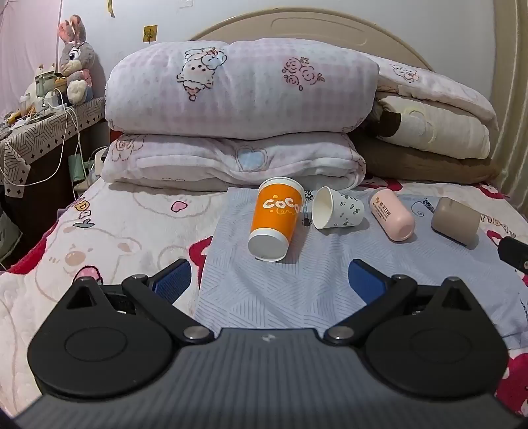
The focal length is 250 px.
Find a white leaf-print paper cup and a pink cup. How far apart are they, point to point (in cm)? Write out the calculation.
White leaf-print paper cup: at (338, 209), depth ≈ 40.2 cm
Pink cup: at (393, 214), depth ≈ 40.3 cm
Difference in the image plane ≈ 10.7 cm
Depth difference = 40.3 - 40.2 = 0.1 cm
Distance = √(difference in the image plane² + depth difference²) = √(10.7² + 0.1²) = 10.7 cm
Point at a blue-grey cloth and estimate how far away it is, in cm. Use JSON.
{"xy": [297, 284], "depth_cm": 33.7}
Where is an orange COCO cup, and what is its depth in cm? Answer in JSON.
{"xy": [276, 218], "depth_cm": 36.5}
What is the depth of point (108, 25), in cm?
81.1
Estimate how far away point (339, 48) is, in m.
0.472
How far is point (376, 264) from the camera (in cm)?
36.5
